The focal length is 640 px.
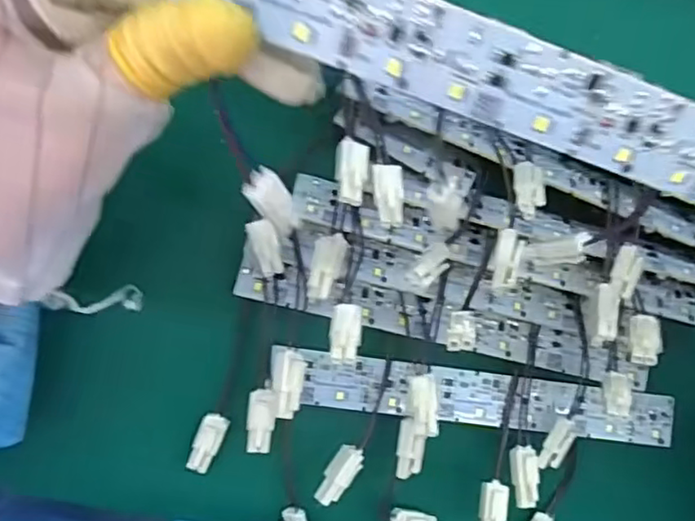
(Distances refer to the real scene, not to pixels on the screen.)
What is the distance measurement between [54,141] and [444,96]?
96 millimetres

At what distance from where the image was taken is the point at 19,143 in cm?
16.2

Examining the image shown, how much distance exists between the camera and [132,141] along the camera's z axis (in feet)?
0.563

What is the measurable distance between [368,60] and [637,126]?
0.232 feet

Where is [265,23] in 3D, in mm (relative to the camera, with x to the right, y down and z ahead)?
(-19, -57, 159)

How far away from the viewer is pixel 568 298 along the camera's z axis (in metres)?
0.284

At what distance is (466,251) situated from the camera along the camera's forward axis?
0.277 meters

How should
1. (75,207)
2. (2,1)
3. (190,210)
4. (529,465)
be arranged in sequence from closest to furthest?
(2,1) → (75,207) → (529,465) → (190,210)

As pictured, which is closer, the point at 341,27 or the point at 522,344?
the point at 341,27

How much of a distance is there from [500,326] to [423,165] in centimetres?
8.1

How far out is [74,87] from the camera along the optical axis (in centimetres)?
15.9

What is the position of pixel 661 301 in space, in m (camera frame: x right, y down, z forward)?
(0.147, 0.019, 0.282)

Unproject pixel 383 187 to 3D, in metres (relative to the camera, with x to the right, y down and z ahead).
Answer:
(0.014, -0.026, 0.233)

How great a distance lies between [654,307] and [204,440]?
0.694 ft

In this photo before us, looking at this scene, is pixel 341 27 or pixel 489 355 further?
pixel 489 355

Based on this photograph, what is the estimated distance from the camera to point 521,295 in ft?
0.922

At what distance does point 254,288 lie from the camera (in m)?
0.278

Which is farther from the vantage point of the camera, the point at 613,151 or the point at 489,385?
the point at 489,385

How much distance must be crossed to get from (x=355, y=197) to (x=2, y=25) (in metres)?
0.118

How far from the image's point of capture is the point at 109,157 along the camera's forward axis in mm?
171

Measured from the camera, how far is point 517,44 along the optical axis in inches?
6.02

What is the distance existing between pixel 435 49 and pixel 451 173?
0.121m

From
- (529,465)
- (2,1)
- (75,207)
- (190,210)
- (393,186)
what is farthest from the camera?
(190,210)
